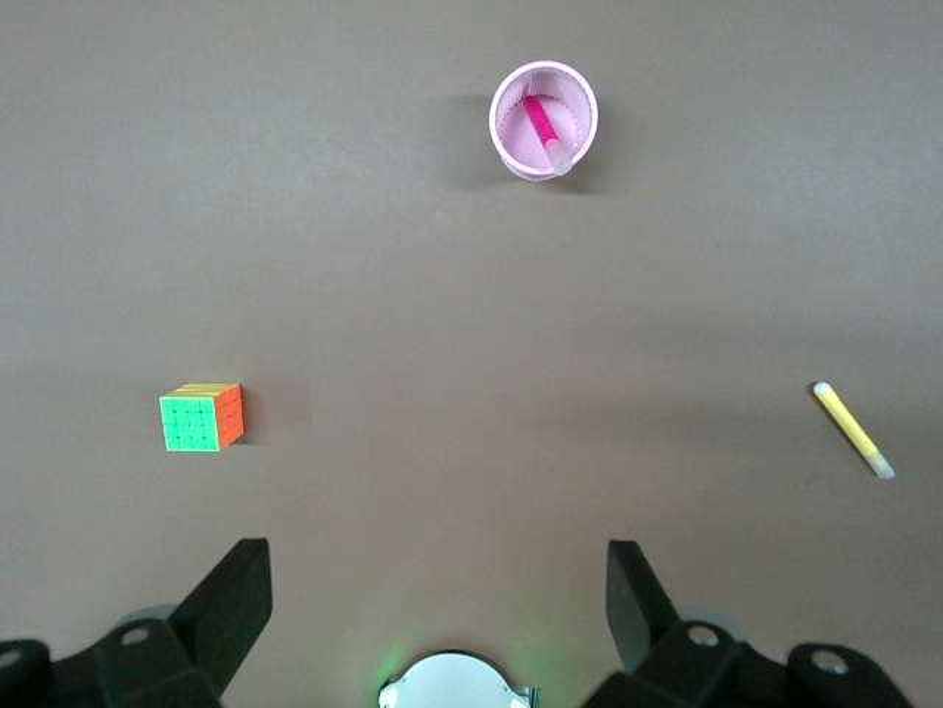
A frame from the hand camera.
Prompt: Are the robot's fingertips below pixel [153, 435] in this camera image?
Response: Yes.

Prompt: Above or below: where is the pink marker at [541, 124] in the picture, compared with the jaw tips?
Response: Above.

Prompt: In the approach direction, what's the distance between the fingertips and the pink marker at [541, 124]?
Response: 358 millimetres.

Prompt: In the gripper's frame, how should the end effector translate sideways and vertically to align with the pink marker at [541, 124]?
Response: Right: 67 millimetres, then up: 238 millimetres.

